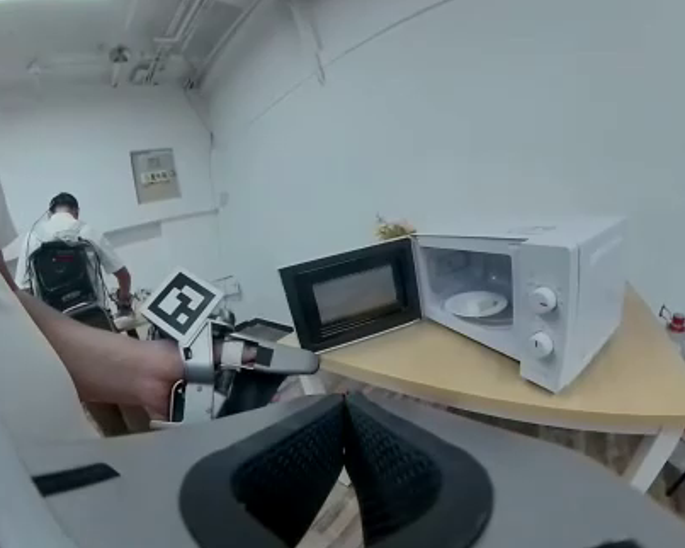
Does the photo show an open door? yes
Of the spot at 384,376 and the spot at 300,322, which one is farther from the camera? spot at 300,322
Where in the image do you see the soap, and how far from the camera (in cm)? soap not visible
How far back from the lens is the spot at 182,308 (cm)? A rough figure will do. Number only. 23
